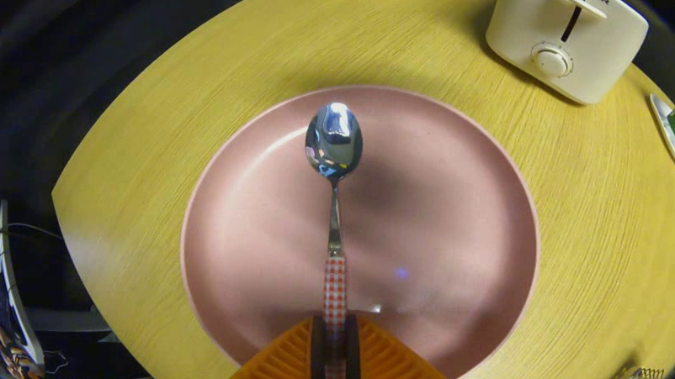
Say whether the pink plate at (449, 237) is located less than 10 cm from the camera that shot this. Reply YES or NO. NO
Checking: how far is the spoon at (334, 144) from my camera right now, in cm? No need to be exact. About 16 cm.
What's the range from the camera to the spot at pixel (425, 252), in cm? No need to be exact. It's 15 cm away.
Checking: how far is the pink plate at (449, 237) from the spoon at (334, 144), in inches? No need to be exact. About 4 in.
